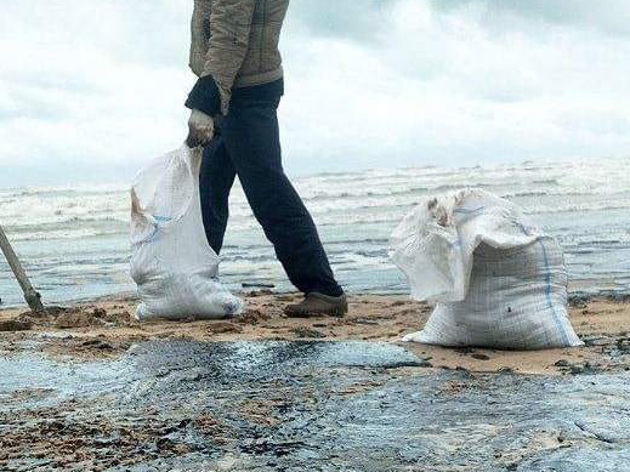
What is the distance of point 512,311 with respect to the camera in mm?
3627

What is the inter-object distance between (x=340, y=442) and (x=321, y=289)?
258 cm

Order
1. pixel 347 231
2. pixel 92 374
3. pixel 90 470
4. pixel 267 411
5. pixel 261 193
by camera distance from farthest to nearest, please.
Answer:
1. pixel 347 231
2. pixel 261 193
3. pixel 92 374
4. pixel 267 411
5. pixel 90 470

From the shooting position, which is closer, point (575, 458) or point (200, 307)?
point (575, 458)

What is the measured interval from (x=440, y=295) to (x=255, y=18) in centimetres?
187

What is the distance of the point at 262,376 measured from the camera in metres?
3.08

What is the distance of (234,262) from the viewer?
9.39 meters

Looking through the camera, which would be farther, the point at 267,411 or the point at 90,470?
the point at 267,411

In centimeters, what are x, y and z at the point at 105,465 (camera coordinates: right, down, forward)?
(-45, 49, 207)

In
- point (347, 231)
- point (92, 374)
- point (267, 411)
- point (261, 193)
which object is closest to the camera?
point (267, 411)

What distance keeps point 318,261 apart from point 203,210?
66cm

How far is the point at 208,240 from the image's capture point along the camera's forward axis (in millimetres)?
4844

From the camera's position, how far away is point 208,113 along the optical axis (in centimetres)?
456

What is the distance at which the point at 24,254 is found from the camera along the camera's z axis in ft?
40.9

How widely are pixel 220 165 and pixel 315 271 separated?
2.38 ft

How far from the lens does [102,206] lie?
24360mm

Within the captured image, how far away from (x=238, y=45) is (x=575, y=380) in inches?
92.5

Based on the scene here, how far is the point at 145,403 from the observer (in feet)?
8.81

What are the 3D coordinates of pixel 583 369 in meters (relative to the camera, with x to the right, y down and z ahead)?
(0.88, 0.44, 3.17)

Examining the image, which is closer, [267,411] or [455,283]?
[267,411]

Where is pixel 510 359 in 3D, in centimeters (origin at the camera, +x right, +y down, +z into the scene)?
(69, 44, 343)

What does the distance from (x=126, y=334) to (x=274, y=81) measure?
143 centimetres

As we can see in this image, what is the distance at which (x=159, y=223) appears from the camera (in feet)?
15.2
